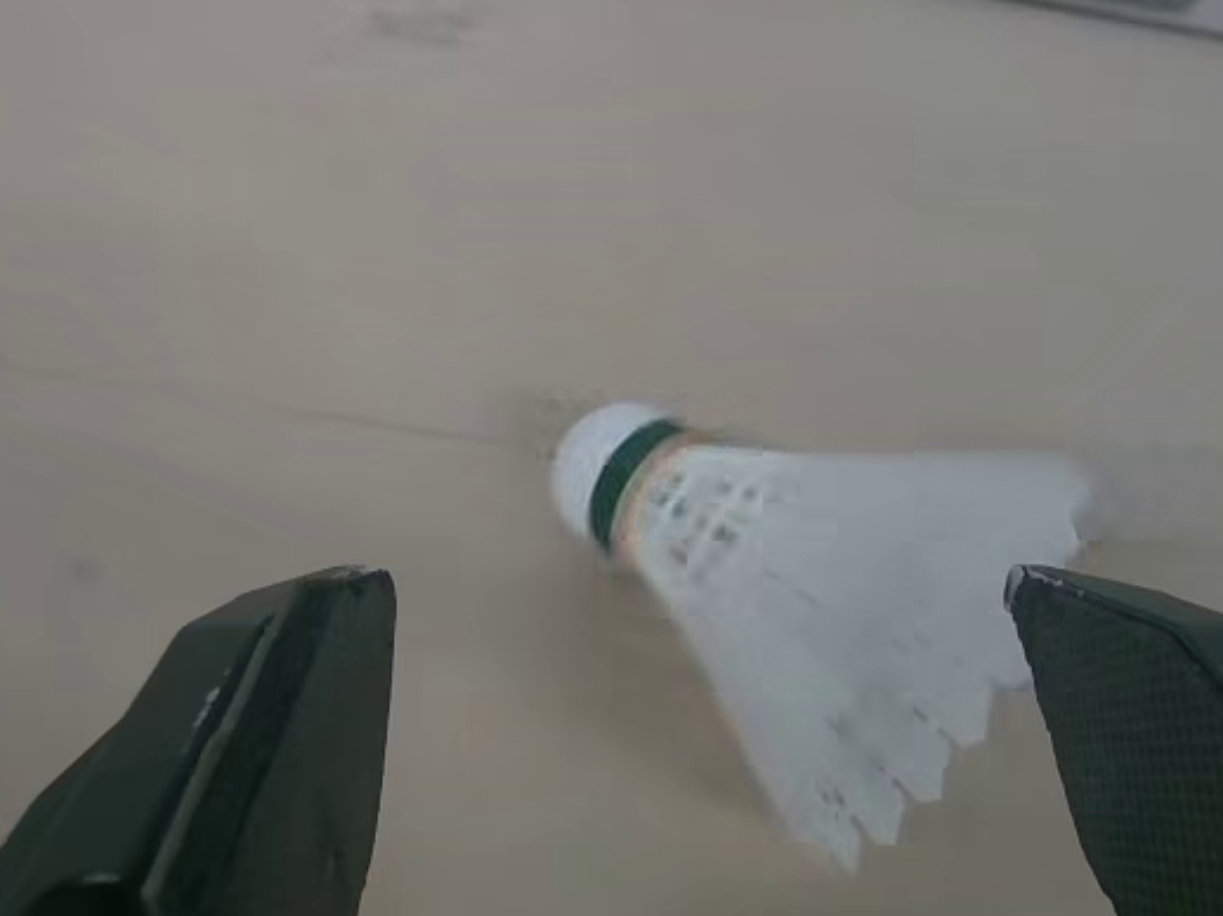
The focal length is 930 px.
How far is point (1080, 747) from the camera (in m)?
0.089
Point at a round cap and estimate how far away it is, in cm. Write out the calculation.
Position in the image: (598, 433)
Edge pixels: (563, 517), (632, 402)
Apparent size = √((632 - 563)² + (517 - 402)²) = 134 px
Real size ≈ 2.4 cm
Depth = focal length · real size / apparent size = 930 · 2.4 / 134 = 16.7 cm
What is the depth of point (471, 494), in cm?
16.2
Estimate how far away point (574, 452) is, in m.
0.156
